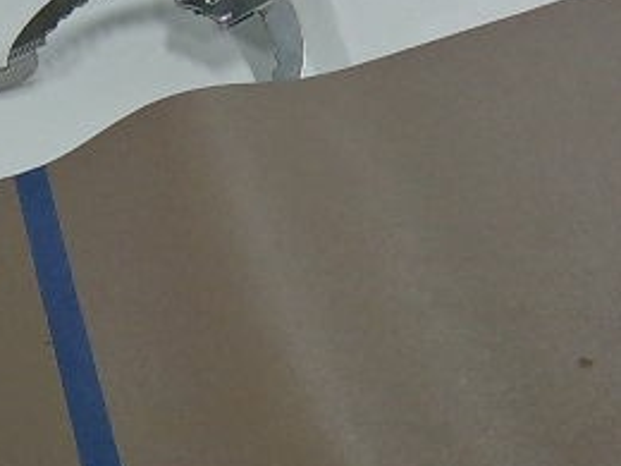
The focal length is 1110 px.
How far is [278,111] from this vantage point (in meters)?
0.337

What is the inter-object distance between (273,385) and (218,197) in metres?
0.063

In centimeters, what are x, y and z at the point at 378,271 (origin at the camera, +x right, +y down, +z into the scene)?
(1.8, 1.0, 30.2)

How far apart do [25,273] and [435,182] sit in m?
0.118

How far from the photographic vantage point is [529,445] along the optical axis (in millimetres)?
270

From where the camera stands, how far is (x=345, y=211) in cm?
31.4

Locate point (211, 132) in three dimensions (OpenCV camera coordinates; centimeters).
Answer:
(-2.9, -3.0, 33.1)

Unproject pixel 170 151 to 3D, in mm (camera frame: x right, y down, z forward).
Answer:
(-41, -24, 328)

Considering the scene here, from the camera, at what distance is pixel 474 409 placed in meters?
0.276

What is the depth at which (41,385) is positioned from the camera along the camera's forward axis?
28.8 centimetres

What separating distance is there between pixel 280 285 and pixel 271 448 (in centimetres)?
4.8

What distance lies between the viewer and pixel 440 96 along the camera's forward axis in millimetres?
337

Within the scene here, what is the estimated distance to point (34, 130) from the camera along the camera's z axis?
19.13 inches

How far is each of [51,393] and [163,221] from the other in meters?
0.060

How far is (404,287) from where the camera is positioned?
11.74 inches

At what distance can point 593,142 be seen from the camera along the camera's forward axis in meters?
0.322
